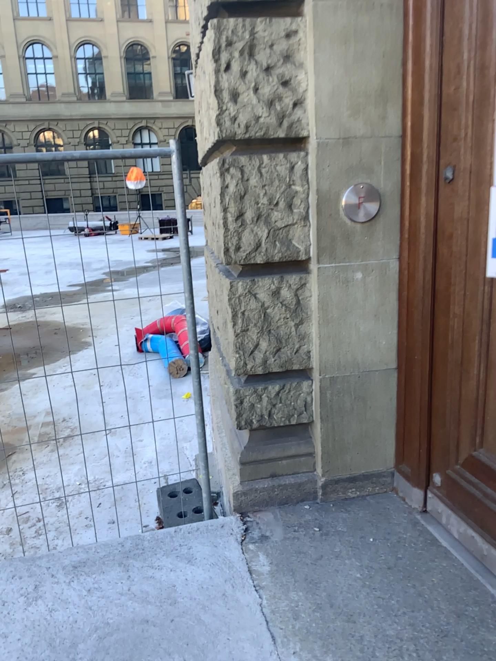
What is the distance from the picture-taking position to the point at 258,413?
8.32 ft

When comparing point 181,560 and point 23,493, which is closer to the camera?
point 181,560

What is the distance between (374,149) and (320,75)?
14.6 inches

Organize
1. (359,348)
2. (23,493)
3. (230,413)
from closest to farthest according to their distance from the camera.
(359,348)
(230,413)
(23,493)

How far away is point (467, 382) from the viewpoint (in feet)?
6.90

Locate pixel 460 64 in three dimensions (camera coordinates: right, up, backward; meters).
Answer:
(0.74, 0.90, -1.89)

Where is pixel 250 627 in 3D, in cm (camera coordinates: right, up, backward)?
(1, -103, -185)

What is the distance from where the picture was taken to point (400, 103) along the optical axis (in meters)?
2.21

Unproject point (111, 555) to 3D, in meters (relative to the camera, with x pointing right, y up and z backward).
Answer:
(-0.58, -0.99, -2.33)

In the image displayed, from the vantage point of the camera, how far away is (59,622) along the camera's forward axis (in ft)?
6.43

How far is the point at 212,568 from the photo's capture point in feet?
7.21

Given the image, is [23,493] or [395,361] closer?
[395,361]

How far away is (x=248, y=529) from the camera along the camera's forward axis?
2432mm

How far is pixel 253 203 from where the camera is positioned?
2311 mm

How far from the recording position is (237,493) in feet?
8.47

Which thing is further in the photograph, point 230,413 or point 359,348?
point 230,413

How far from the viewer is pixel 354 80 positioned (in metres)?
2.19

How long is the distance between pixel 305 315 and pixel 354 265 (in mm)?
303

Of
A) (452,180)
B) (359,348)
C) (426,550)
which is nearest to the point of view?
(452,180)

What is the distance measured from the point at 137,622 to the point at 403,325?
5.29 ft

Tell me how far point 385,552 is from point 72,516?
1755mm

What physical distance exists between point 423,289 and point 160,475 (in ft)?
6.72

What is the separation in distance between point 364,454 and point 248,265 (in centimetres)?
107
